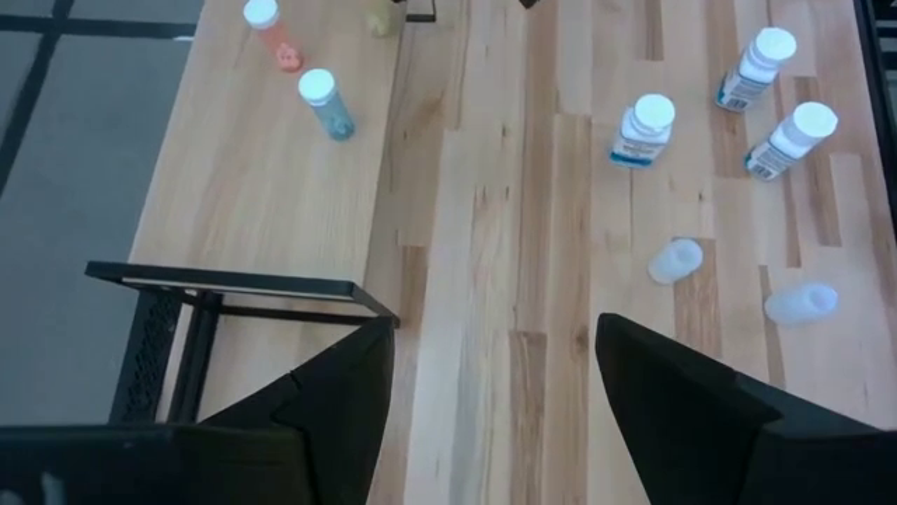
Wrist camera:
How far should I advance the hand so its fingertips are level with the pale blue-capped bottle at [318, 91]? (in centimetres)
25.0 cm.

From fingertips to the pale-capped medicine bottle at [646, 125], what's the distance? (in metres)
0.408 m.

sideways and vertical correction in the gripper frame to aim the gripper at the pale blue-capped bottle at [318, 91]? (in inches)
Left: 4.2 in / up: 2.2 in.

